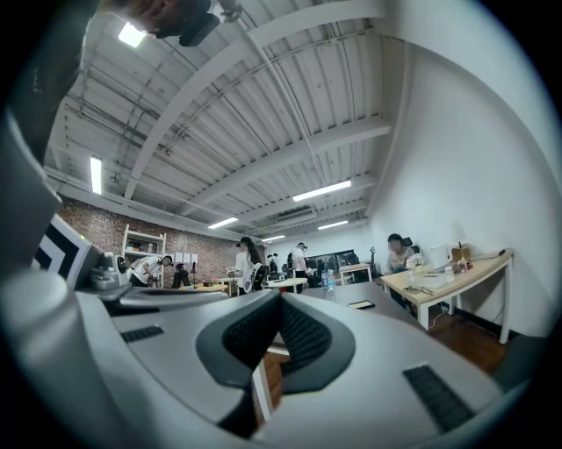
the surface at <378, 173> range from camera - 2.64 m
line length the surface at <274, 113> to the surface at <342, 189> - 2.61 m
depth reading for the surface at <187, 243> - 3.90 m
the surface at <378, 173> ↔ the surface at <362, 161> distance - 0.49 m
